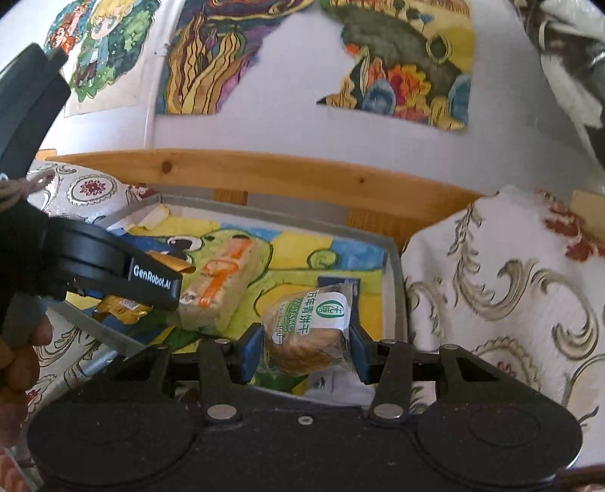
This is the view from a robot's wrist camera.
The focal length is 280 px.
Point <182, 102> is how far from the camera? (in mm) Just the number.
422
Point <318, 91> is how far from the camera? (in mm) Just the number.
397
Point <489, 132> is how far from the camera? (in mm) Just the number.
369
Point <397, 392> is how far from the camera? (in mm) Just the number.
62
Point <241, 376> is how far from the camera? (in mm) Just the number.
92
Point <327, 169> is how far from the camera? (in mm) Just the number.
361
